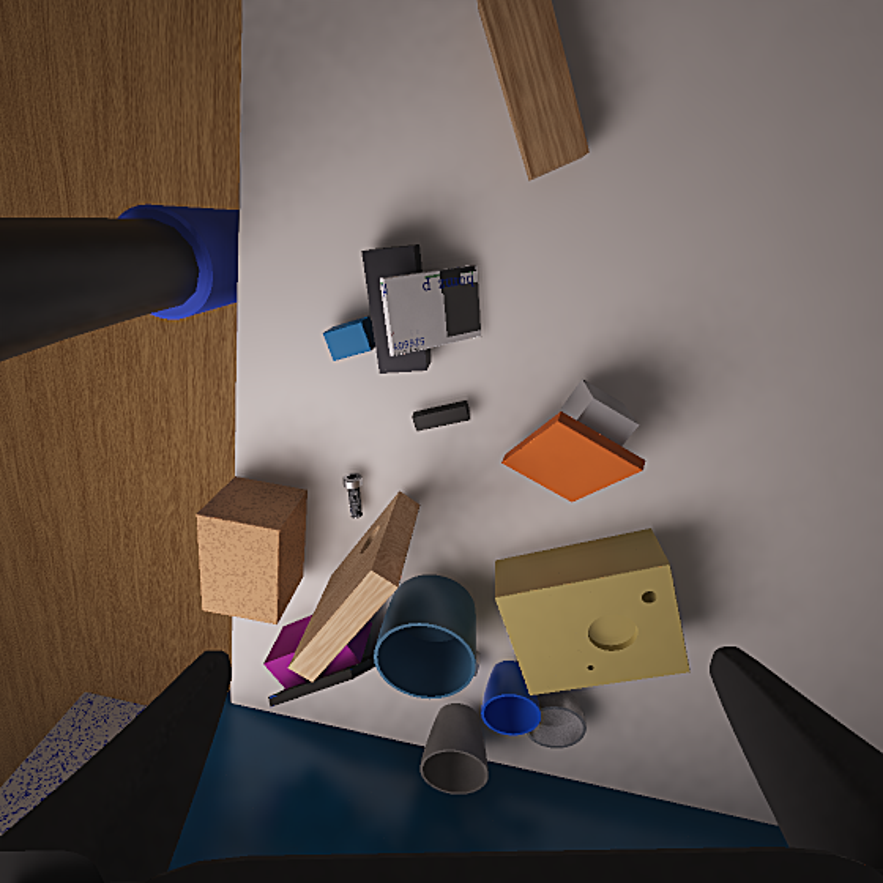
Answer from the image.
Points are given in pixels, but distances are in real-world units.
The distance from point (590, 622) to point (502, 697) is 18 centimeters.
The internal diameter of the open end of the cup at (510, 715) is 6 centimeters.
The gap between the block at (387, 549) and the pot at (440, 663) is 4 centimeters.
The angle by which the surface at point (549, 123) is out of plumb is 90°.
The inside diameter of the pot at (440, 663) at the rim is 9 centimeters.
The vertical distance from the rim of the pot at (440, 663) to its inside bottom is 7 centimeters.
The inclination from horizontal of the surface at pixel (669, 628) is 0°.
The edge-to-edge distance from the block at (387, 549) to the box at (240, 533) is 3 centimeters.
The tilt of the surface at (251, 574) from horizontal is 0°.
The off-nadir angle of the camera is 24°.
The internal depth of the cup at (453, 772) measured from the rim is 7 centimeters.
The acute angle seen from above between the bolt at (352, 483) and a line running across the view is 88°.
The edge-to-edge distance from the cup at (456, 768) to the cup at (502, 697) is 3 centimeters.
